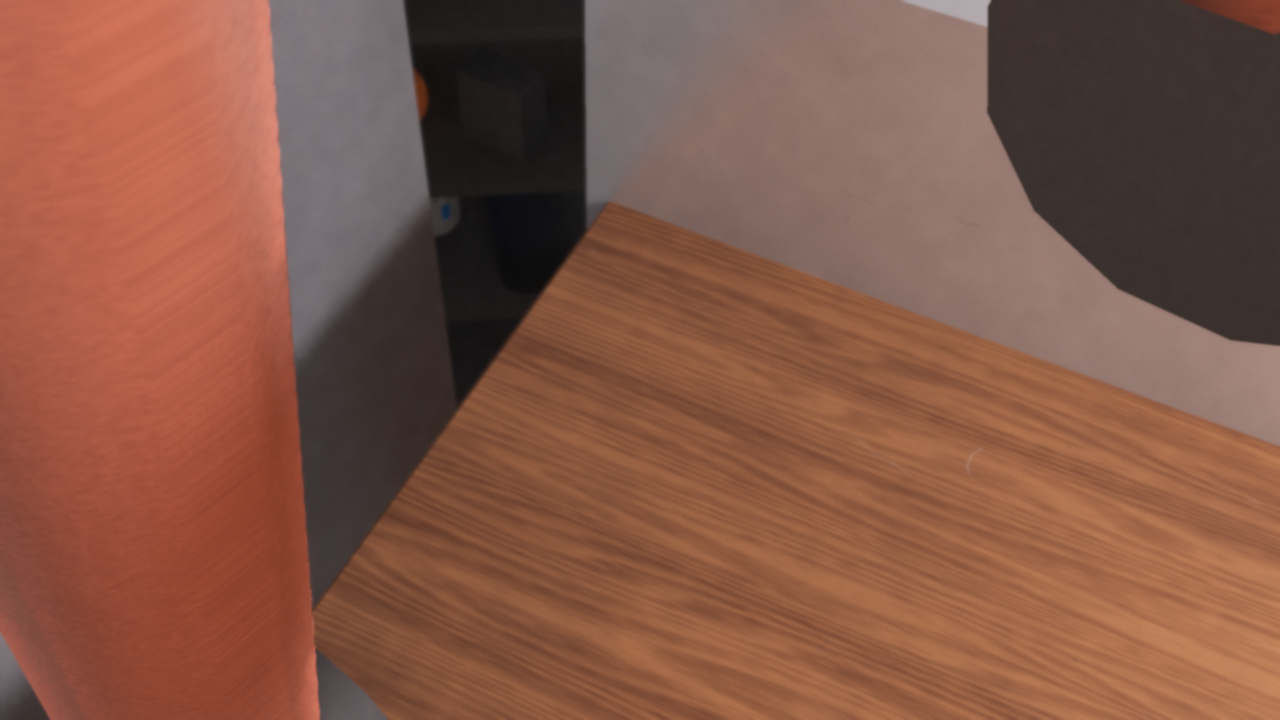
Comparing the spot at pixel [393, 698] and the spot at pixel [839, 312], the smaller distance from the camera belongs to the spot at pixel [393, 698].
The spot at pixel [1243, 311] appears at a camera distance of 6.4 inches.
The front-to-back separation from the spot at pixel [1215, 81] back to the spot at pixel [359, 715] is 7.4 inches.
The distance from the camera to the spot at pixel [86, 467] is 5.9 inches.
